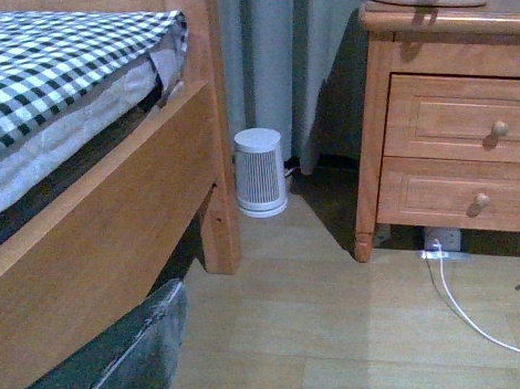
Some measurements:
With respect to the gripper tips, the lateral displacement of the checked mattress at x=48, y=69 is twenty-four centimetres to the left.
The forward offset of the checked mattress at x=48, y=69 from the gripper's fingertips along the tool axis is thirty centimetres.
